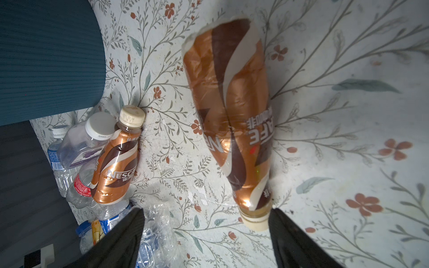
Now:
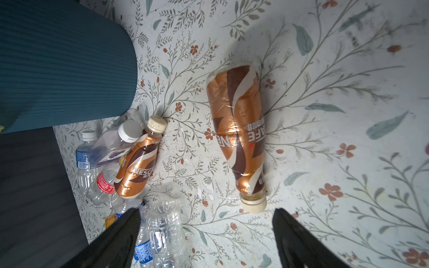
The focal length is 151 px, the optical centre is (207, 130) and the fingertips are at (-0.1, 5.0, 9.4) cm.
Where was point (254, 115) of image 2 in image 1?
[258, 103]
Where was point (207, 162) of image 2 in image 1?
[197, 162]
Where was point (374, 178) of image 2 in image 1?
out of view
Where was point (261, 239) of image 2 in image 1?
[265, 252]
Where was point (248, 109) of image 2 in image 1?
[249, 94]
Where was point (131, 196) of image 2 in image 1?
[112, 202]
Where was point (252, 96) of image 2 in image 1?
[255, 72]
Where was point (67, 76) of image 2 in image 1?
out of view
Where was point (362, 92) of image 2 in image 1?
out of view
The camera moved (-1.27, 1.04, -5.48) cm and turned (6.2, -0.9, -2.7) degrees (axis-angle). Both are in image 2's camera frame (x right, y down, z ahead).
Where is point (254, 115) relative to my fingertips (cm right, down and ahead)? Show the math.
Match in image 1: (258, 103)
Lens distortion: small
With the camera's turn undone = (258, 103) rotated by (-6.2, 0.9, 2.7) degrees = (261, 122)
Disparity in x = 261 - 254 = 7 px, too small to triangulate
Depth ≈ 15.3 cm
Right of the camera = (x - centre x) * depth / focal length = (254 - 207) * 15.3 / 151 = 4.8 cm
Down from the camera = (y - centre y) * depth / focal length = (115 - 130) * 15.3 / 151 = -1.5 cm
From the fingertips = (right, down, depth) - fingertips = (4.8, -1.5, 15.3) - (-0.1, 5.0, 9.4) = (4.9, -6.5, 5.9) cm
If I closed now, would that point be between the fingertips? no
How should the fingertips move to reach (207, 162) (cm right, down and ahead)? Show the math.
Match in image 1: (197, 162)
Lens distortion: small
With the camera's turn undone = (197, 162) rotated by (-6.2, 0.9, 2.7) degrees = (197, 179)
Disparity in y = 179 - 162 = 17 px
Pixels from centre = 179 - 130 = 49 px
Depth = (focal length * move down - pixels from centre * move ahead) / disparity = (151 * 1.04 - 49 * (-5.48)) / 17 = (157.04 - (-268.52)) / 17 = 425.56 / 17 = 25.0 cm
Right of the camera ≈ 0.1 cm
Down from the camera ≈ 5.0 cm
From the fingertips = (right, down, depth) - fingertips = (0.1, 5.0, 25.0) - (-0.1, 5.0, 9.4) = (0.2, 0.0, 15.6) cm
If I closed now, would that point be between the fingertips? no
